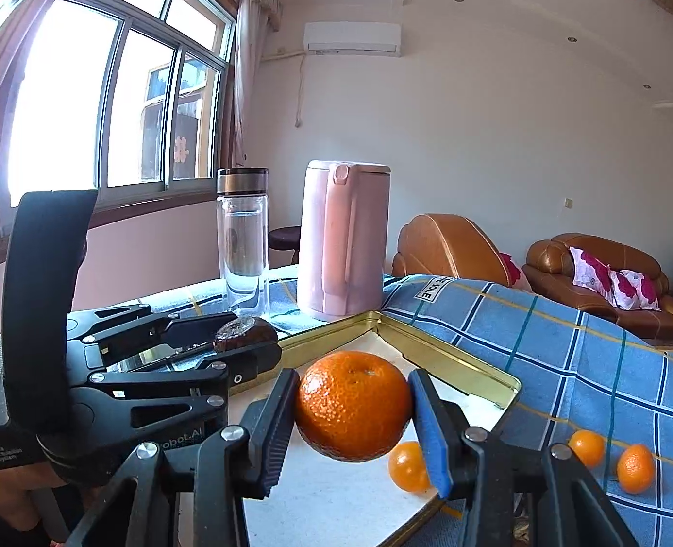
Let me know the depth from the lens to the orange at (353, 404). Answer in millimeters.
91 mm.

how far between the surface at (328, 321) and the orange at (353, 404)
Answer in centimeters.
33.2 cm.

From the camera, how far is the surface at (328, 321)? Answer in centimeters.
42.2 cm.

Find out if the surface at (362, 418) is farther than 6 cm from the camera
Yes.

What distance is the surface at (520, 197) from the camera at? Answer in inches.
86.6 in.

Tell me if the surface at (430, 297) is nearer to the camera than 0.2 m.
No.

